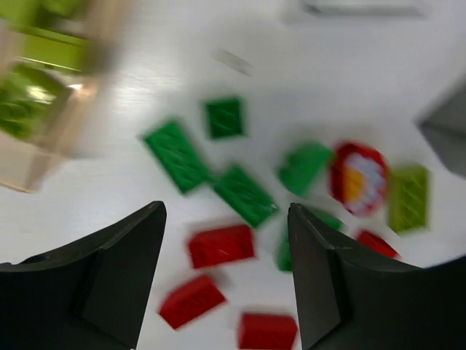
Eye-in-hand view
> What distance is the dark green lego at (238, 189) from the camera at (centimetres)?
About 25.7 centimetres.
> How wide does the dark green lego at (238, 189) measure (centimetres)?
It measures about 3.1 centimetres.
